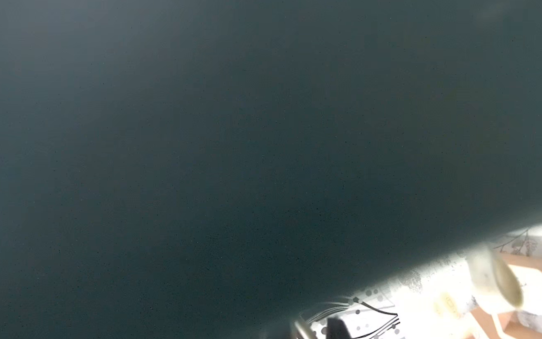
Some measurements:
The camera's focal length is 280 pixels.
Q: How much distance lies between the spot at pixel <358, 313> and the spot at pixel <425, 307>, point to point? In cm, please.
A: 22.9
Q: How much distance lies between the spot at pixel <509, 325> and the spot at pixel <371, 306>, point to point? In cm, please.
A: 40.5
Q: How much distance lies between the spot at pixel <422, 326> and the spot at pixel <530, 307>, point to point? In cm, please.
A: 25.6
Q: Work out how far the spot at pixel <530, 307> is from the camera's viewpoint. In cm, please.
A: 20.2
Q: Is the spot at pixel <509, 325> farther from the camera than the spot at pixel <422, 326>?
A: nope
Q: How far into the scene is the spot at pixel <522, 321>, counting from the camera? In cm, please.
A: 21.4
Q: how far away is the spot at pixel <358, 313> from the camera in this shot
In cm, please.
A: 59.1
